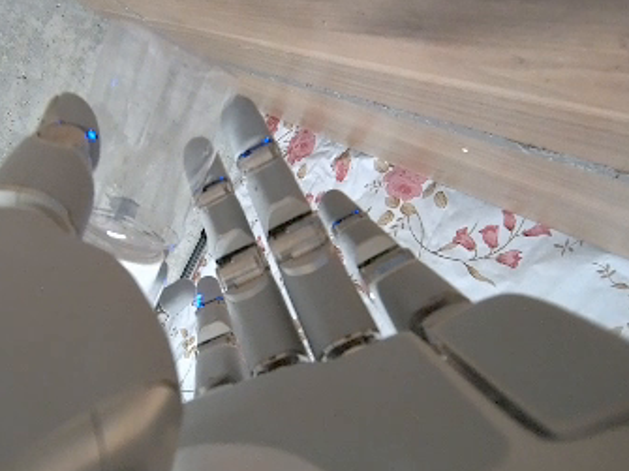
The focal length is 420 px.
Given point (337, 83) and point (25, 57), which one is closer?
point (337, 83)

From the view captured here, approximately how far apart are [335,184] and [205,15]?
15.97 inches

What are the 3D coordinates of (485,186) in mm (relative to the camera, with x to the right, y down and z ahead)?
(159, -42, 483)

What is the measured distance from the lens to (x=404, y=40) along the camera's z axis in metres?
0.226

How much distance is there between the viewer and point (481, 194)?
53.6cm

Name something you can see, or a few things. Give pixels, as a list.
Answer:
- bottle (119, 220)

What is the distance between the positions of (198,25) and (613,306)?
18.70 inches

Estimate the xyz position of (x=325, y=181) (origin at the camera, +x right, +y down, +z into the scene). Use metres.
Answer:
(0.011, -0.082, 0.735)

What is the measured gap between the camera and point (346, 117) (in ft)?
1.565

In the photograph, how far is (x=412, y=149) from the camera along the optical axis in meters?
0.478

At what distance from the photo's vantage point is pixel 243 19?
1.021 ft

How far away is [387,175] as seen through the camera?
671 mm

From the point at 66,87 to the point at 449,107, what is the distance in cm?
62.5

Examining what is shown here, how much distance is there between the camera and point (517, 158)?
13.22 inches

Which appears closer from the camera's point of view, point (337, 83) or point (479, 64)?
point (479, 64)

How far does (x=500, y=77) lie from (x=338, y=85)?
165mm

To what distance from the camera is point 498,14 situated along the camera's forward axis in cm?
17.1
